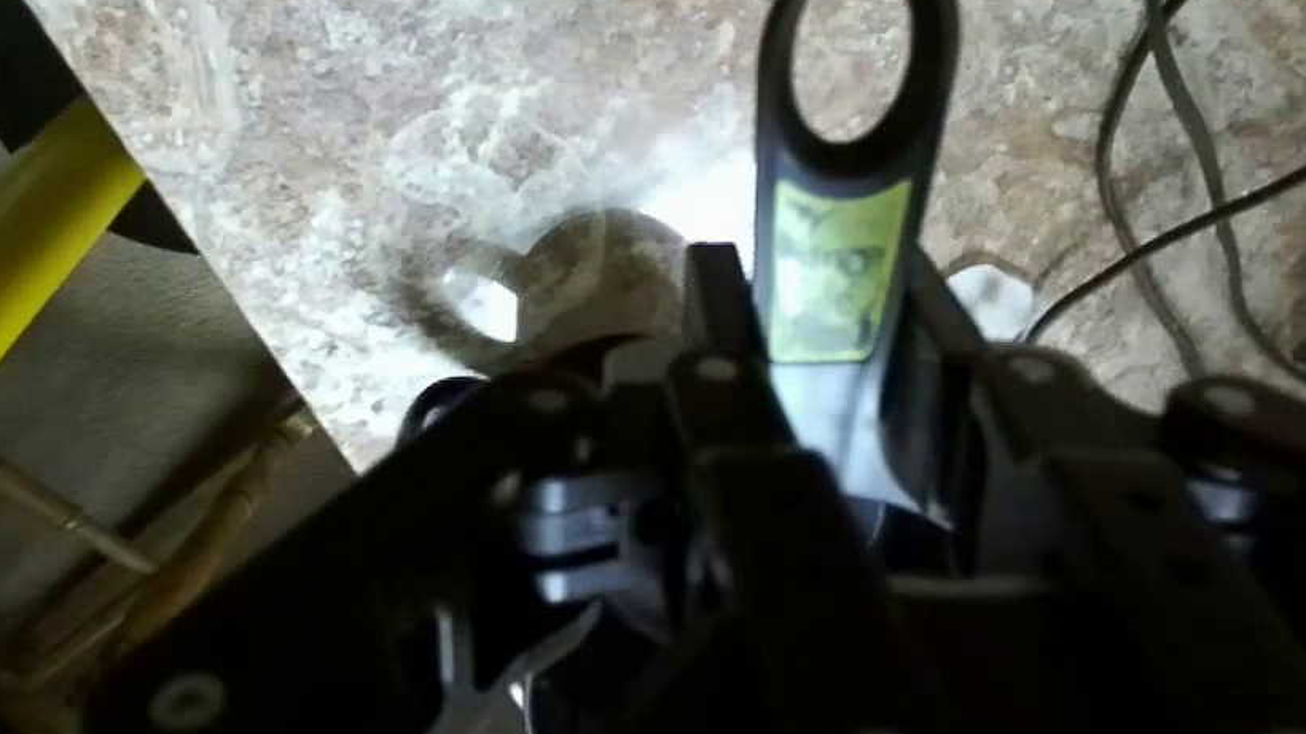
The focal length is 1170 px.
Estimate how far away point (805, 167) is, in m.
0.14
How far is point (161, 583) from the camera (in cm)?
82.4
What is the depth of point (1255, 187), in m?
0.38
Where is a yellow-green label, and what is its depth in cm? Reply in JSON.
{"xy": [830, 231], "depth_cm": 14.4}
